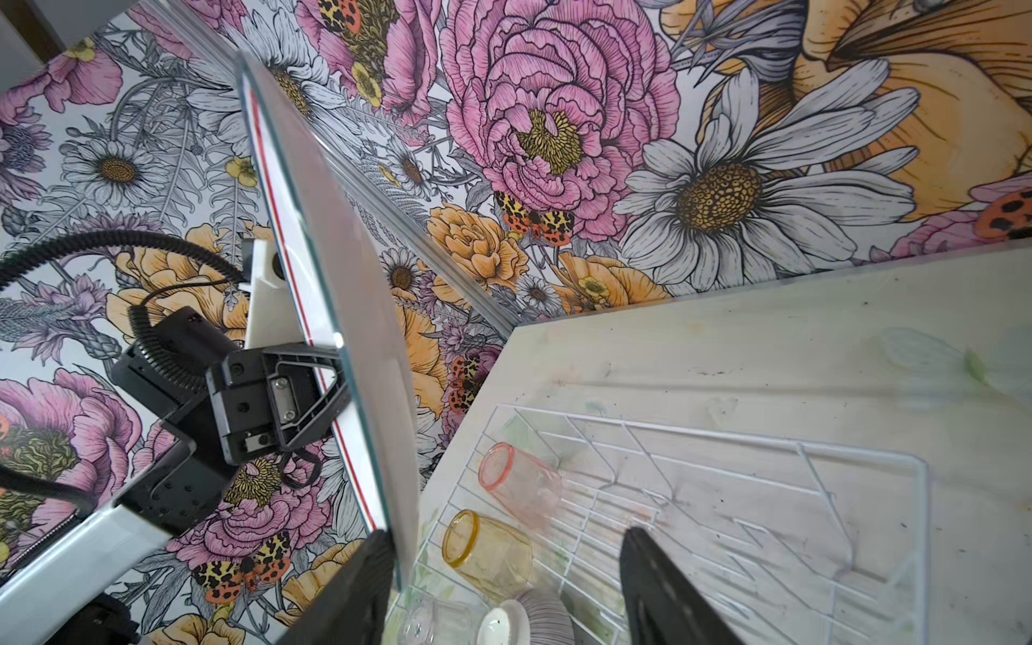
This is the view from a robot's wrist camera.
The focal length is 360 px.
- What is the true length of the pink tumbler at (524, 482), not its size in pixels? Tell me briefly.
- Around 11.2 cm long.
- between the dish rack at (790, 525) and the pink tumbler at (524, 482) which is further from camera
Answer in a sentence.
- I think the pink tumbler.
